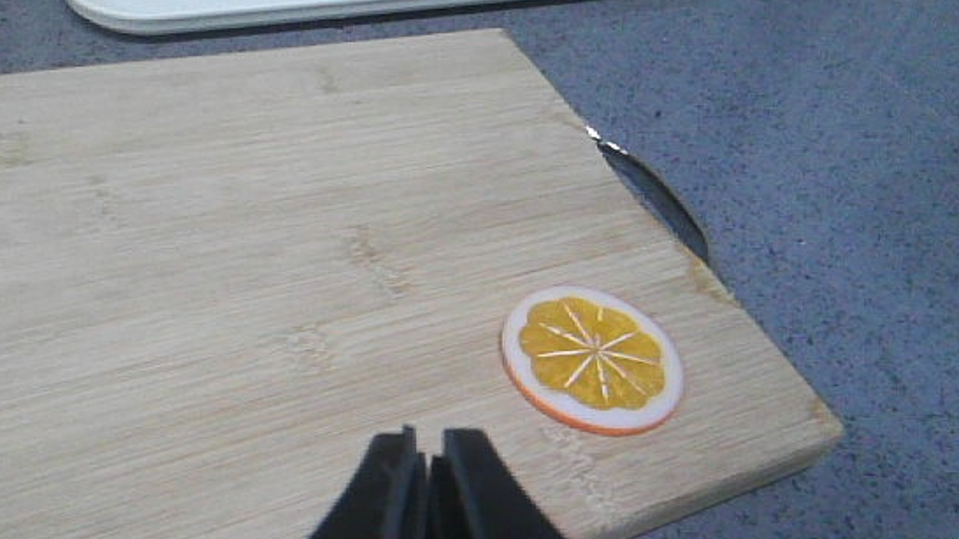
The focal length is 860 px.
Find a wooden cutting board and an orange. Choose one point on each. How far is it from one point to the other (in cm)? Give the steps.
Wooden cutting board: pixel (164, 281), depth ≈ 27.0 cm
Orange: pixel (589, 357), depth ≈ 27.0 cm
Gap across the image ≈ 13.5 cm
Depth gap = 27.0 - 27.0 = 0.0 cm
Straight-line distance = √(gap across the image² + depth gap²) = √(13.5² + 0.0²) = 13.5 cm
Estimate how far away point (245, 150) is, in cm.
31.9
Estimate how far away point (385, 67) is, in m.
0.372
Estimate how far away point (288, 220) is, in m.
0.298
